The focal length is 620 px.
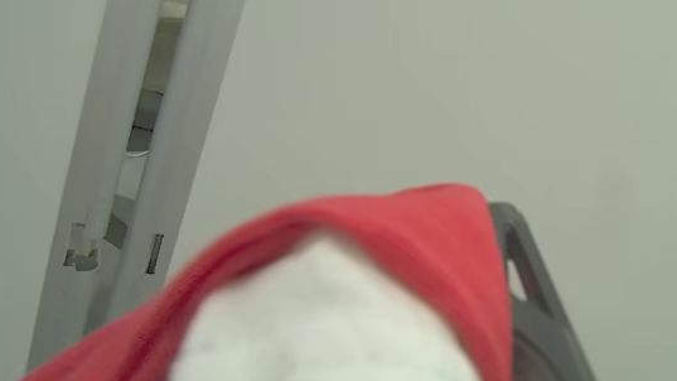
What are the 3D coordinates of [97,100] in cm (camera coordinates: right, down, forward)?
(-17.1, -6.6, 48.3)

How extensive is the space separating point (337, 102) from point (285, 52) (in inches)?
2.47

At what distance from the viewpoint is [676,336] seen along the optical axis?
85.8 cm

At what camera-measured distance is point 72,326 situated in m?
0.534

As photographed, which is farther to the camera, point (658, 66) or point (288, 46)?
point (658, 66)

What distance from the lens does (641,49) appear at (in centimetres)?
64.4

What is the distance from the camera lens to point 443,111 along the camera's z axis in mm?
582

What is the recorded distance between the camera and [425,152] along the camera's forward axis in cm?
59.1

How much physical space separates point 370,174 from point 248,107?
12.7cm

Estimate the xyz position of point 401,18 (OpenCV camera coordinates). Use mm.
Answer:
(55, -151, 536)

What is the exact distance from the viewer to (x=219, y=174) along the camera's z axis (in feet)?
1.749

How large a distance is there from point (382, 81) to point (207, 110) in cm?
15.0

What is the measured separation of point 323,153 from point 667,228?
50.4 centimetres

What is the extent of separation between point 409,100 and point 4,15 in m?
0.309

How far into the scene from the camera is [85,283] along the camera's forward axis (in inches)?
20.75

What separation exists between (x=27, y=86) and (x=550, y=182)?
492 millimetres

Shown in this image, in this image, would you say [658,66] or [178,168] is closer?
[178,168]

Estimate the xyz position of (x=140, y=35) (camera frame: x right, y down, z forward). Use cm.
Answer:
(-14.2, -11.3, 47.8)

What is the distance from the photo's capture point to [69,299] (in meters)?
0.526

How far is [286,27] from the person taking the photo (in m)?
0.507
